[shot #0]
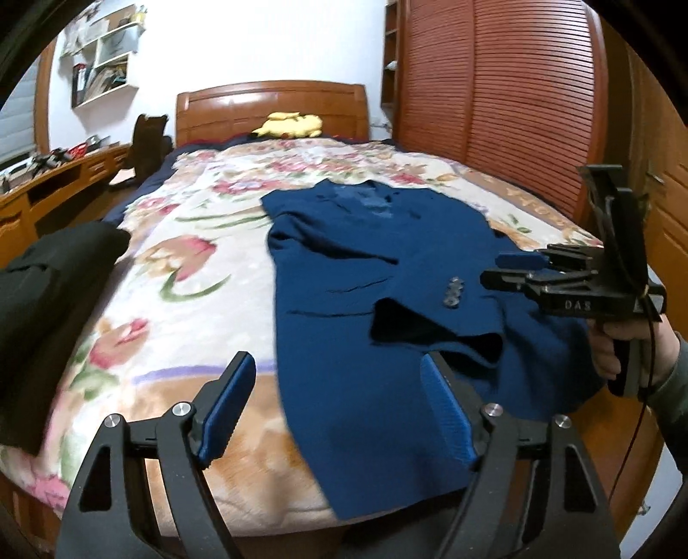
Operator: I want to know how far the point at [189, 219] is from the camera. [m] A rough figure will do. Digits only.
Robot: 0.47
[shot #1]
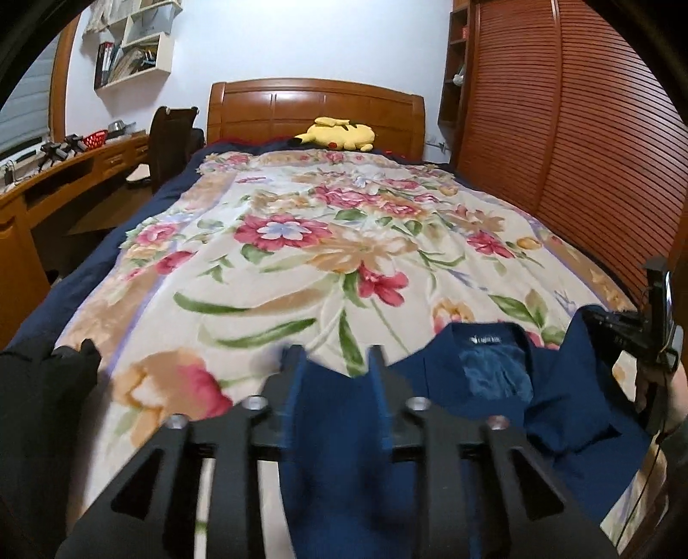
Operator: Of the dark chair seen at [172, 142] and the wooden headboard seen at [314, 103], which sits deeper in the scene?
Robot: wooden headboard
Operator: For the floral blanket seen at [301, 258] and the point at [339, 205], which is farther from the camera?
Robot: point at [339, 205]
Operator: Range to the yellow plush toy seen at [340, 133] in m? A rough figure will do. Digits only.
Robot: 1.31
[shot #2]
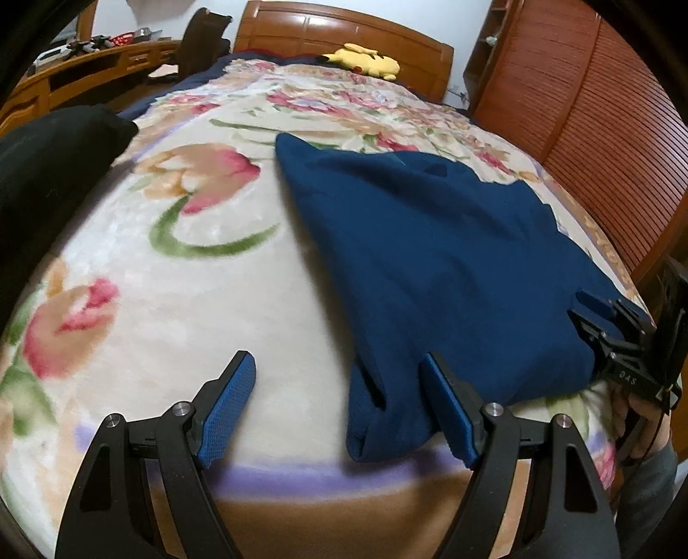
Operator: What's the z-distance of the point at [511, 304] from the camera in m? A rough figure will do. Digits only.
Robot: 0.16
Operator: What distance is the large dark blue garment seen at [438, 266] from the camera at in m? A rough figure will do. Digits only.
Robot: 0.16
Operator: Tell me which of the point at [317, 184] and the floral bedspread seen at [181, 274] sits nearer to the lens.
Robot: floral bedspread seen at [181, 274]
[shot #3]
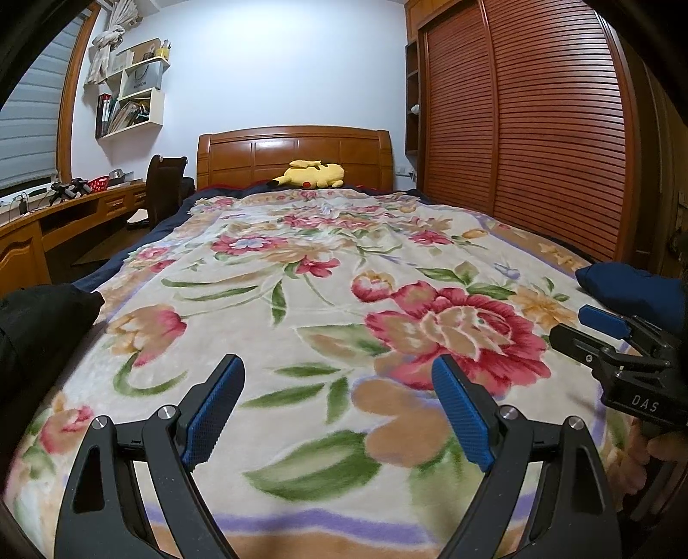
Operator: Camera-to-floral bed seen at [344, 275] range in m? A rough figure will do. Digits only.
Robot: 0.46
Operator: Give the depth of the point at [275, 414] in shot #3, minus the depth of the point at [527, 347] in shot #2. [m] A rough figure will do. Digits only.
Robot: 0.06
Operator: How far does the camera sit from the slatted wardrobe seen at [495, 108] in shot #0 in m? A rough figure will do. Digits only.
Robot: 0.83
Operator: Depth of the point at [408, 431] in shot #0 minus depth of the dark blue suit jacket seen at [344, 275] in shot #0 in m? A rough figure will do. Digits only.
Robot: -0.16
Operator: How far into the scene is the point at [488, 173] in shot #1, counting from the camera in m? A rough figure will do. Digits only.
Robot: 1.15
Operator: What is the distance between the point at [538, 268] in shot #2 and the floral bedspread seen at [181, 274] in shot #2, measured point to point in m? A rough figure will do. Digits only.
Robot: 0.29
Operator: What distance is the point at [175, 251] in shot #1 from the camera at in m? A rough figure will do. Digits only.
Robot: 0.43
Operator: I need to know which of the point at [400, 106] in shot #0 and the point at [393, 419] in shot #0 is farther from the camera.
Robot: point at [400, 106] in shot #0
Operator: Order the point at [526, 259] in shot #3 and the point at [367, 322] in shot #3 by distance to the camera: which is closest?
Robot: point at [367, 322] in shot #3
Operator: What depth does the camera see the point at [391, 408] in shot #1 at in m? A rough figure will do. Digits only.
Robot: 0.08
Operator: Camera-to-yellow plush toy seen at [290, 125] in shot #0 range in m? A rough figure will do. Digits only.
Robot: 1.46
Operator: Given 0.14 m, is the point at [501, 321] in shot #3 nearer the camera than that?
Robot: Nope
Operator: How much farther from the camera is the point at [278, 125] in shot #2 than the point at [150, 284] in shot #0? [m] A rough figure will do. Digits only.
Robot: 0.05
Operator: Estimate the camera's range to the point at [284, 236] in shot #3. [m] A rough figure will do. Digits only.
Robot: 0.70
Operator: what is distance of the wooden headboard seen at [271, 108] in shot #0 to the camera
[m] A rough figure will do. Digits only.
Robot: 1.50
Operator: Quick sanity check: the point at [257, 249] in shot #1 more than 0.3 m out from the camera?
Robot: Yep
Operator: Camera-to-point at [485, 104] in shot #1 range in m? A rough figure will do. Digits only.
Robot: 1.04
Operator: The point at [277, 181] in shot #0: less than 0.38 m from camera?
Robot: Nope
